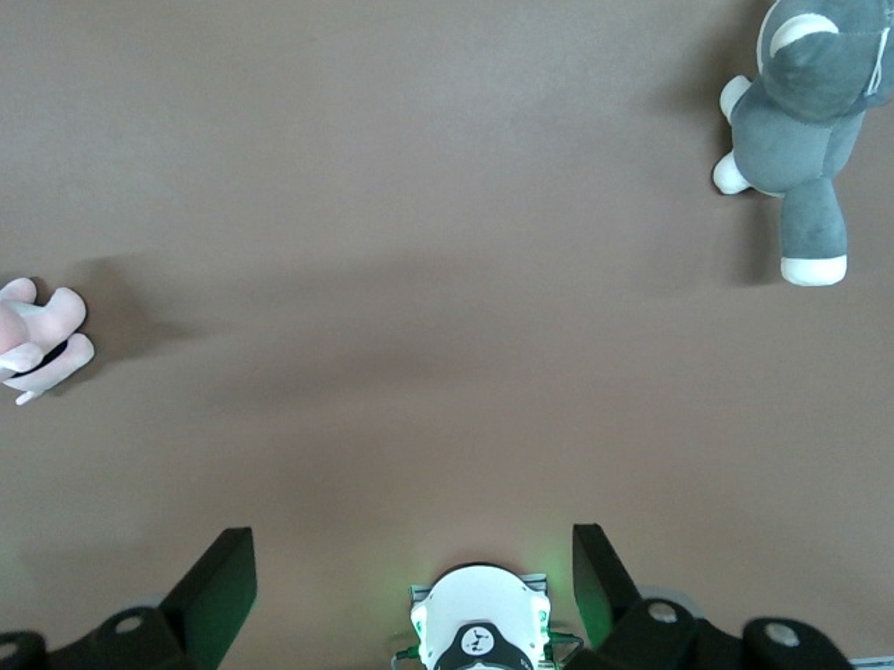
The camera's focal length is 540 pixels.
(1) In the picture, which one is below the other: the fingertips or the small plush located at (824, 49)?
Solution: the fingertips
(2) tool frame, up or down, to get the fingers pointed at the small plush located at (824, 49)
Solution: up
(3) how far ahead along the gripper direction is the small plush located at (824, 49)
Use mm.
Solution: 250 mm
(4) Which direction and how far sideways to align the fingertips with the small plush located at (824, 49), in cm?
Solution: 28 cm to the right
